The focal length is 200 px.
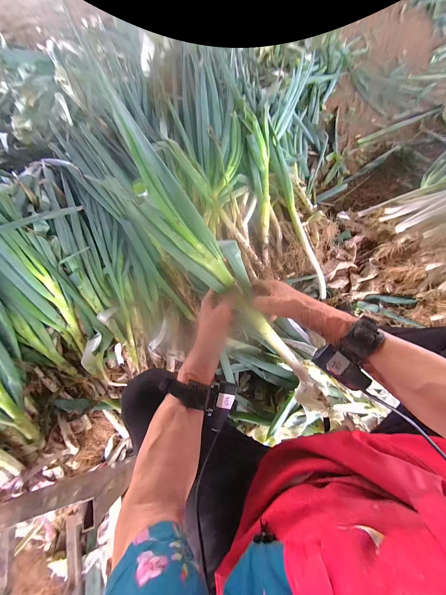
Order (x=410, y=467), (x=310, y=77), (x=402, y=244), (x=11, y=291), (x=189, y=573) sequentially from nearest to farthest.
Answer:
(x=189, y=573)
(x=410, y=467)
(x=11, y=291)
(x=402, y=244)
(x=310, y=77)

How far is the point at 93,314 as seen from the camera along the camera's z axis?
0.638 meters

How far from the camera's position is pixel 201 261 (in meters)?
0.370

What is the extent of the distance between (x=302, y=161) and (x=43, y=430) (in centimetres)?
142.8

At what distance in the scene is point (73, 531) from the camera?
576mm

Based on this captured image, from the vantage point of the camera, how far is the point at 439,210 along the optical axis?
76.5 cm

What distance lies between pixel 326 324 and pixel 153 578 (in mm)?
320

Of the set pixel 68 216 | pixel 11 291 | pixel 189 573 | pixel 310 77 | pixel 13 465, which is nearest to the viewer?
pixel 189 573

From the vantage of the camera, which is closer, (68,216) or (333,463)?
(333,463)

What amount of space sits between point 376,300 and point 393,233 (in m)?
0.284

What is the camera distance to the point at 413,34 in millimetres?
1407

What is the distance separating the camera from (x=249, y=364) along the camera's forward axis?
71.4 centimetres

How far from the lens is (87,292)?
64.4 cm

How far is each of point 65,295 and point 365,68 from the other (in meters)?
2.174

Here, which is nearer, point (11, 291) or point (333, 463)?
point (333, 463)

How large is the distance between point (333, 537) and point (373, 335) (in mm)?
220

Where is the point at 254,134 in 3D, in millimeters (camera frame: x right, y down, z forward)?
(119, -613, 758)

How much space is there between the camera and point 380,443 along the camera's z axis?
31.2 centimetres

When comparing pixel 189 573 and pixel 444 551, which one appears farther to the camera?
pixel 189 573

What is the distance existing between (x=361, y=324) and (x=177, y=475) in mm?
315

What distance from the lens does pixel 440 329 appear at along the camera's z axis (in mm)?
415

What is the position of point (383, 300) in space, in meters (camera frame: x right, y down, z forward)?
(0.647, 0.012, 0.814)

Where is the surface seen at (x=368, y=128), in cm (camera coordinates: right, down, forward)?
(84.6, -97.9, 117.4)
